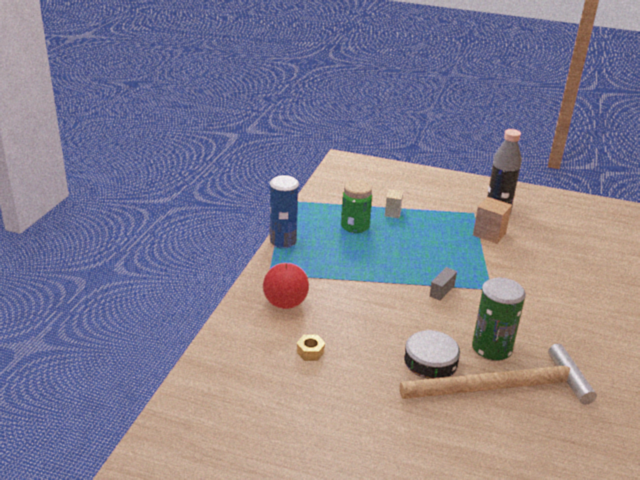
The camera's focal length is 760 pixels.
From the camera, the spot at pixel (x=424, y=39) is more distant than the spot at pixel (x=578, y=235) by 340 cm.
The camera is separated from the block at (x=443, y=284) by 133 cm.
Of the two, the hammer at (x=508, y=380) and the spot at pixel (x=36, y=43), the farther is the spot at pixel (x=36, y=43).
From the hammer at (x=508, y=380) to the spot at pixel (x=36, y=43) it is 215 cm.
The z-distance from the camera to the can at (x=431, y=355) is 116 cm.
The real-world distance between the spot at pixel (x=271, y=184) and the spot at pixel (x=578, y=235) is approximately 64 cm.
Between the spot at pixel (x=217, y=277) and the spot at pixel (x=271, y=184), the one that comes first in depth is the spot at pixel (x=271, y=184).
The depth of the spot at pixel (x=499, y=236) is 151 cm.
